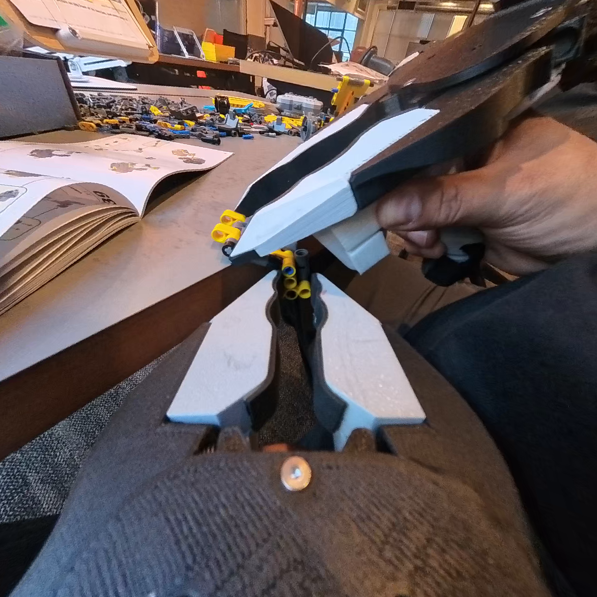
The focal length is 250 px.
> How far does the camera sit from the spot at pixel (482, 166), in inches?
Around 4.6 in.
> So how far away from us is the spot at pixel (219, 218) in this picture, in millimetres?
About 167 mm.
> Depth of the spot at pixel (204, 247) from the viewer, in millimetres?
Approximately 141 mm.
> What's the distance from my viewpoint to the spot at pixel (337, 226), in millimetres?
Somewhere near 116 mm.
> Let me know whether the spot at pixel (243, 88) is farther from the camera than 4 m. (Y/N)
N
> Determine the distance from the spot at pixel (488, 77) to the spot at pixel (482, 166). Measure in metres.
Around 0.041 m.
